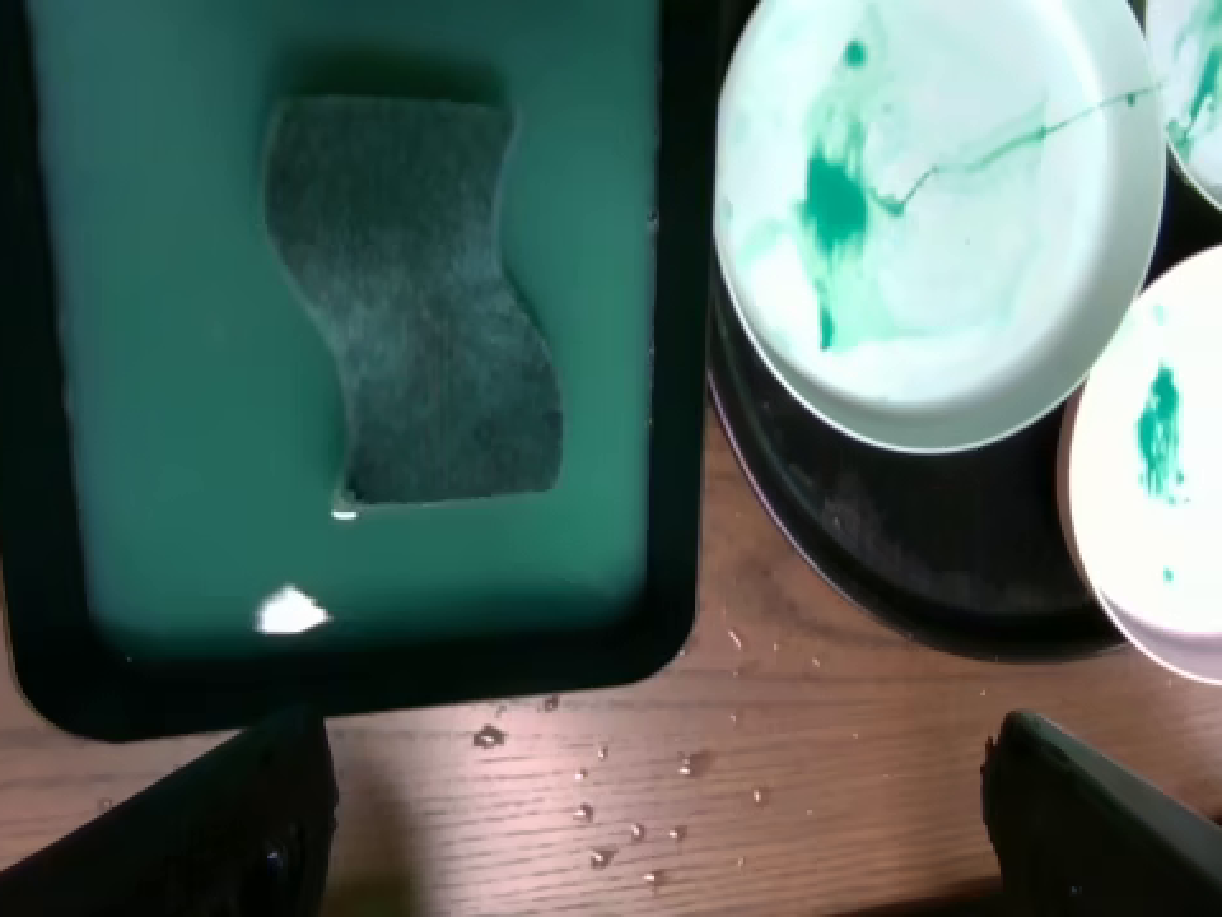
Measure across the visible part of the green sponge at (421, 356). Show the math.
Actual size ≈ 11.1 cm
Edges: (378, 101), (446, 501)
Apparent size = √((446 − 378)² + (501 − 101)²) = 406 px
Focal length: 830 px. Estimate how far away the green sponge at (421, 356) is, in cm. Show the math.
Distance from the camera = focal length × actual size ÷ apparent size = 830 × 11.1 ÷ 406 = 22.7 cm
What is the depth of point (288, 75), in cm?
23.2
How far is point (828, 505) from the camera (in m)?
0.315
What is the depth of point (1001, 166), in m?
0.307
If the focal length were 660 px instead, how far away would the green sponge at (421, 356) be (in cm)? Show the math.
Distance from the camera = focal length × actual size ÷ apparent size = 660 × 11.1 ÷ 406 = 18.0 cm
